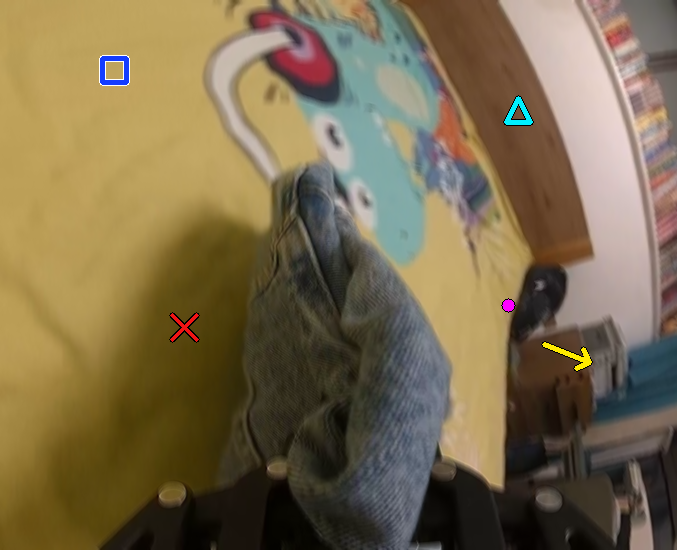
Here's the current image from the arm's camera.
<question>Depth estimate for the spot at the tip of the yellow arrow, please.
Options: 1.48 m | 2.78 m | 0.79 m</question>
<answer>1.48 m</answer>
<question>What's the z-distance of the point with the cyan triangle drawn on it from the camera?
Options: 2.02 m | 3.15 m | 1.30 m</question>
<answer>1.30 m</answer>
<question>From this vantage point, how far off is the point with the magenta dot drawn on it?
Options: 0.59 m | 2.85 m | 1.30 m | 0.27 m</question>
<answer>1.30 m</answer>
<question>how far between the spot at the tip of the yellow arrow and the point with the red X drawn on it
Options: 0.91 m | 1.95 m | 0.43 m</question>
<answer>1.95 m</answer>
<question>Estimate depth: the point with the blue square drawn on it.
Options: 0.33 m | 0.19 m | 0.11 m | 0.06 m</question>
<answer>0.19 m</answer>
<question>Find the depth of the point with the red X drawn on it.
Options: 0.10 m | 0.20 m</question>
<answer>0.20 m</answer>
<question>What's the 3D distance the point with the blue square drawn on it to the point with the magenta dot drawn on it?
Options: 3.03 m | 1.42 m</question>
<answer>1.42 m</answer>
